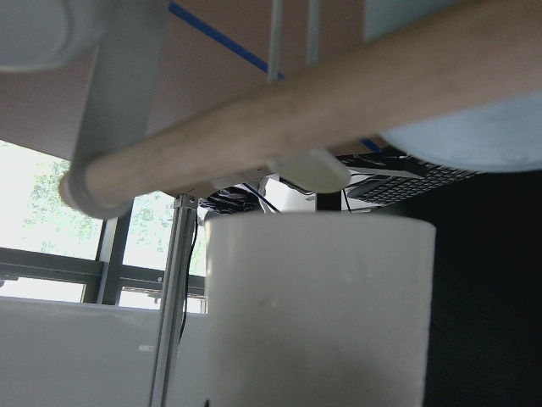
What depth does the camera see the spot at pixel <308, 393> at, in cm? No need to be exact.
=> 9 centimeters.
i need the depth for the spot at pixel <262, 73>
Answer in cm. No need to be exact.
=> The camera is 34 centimeters from the spot at pixel <262, 73>.
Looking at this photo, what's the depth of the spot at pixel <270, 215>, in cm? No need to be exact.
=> Maybe 9 centimeters.
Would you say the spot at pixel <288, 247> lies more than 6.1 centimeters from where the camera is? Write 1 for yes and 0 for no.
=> 1
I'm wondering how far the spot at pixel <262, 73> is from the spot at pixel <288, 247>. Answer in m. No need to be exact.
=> Straight line: 0.29 meters.
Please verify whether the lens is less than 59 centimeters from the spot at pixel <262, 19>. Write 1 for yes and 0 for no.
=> 1
